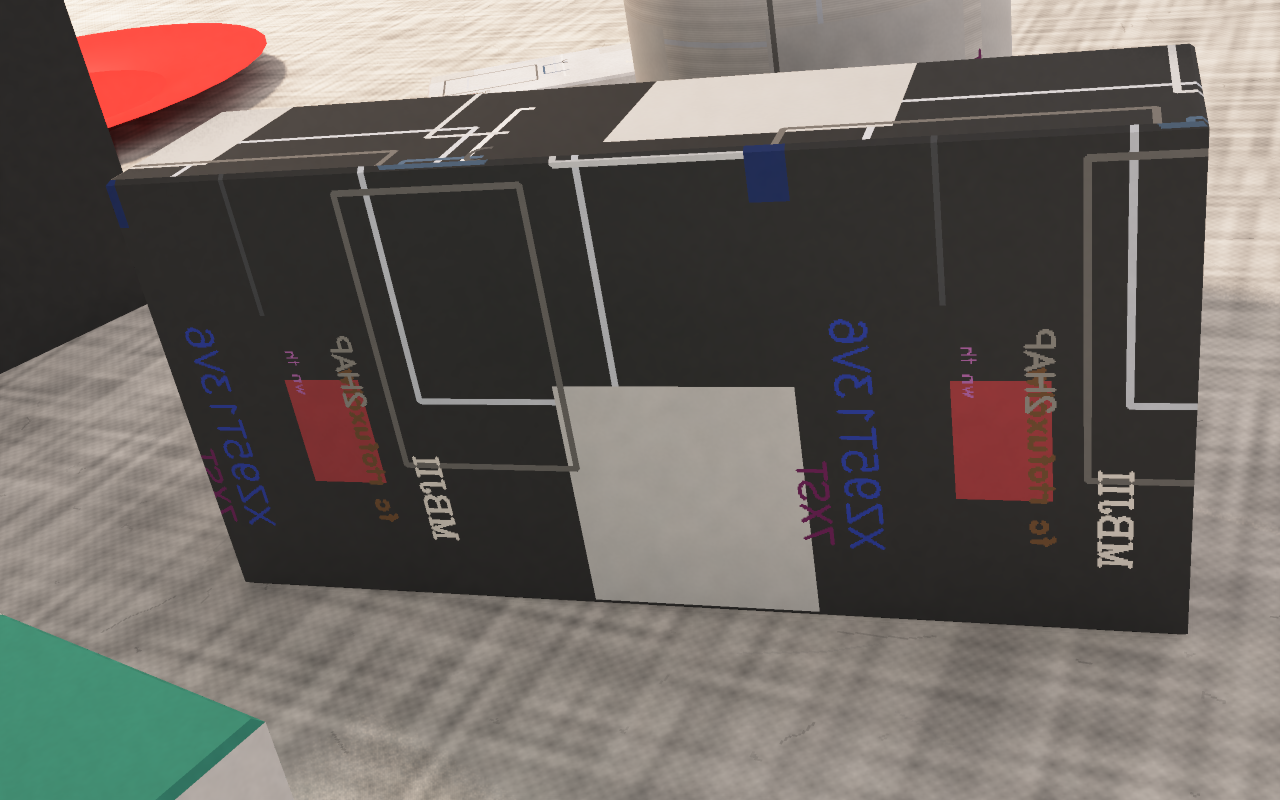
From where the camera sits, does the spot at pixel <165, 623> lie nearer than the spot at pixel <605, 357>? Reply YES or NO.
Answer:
NO
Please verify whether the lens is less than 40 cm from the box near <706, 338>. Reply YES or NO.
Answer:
YES
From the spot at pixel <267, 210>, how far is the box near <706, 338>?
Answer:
about 7.9 cm
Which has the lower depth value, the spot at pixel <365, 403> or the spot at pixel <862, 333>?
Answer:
the spot at pixel <862, 333>
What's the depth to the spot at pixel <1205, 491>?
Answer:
about 26.4 cm
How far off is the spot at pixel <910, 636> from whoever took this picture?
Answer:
about 24.0 cm
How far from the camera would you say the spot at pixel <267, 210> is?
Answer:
about 23.8 cm
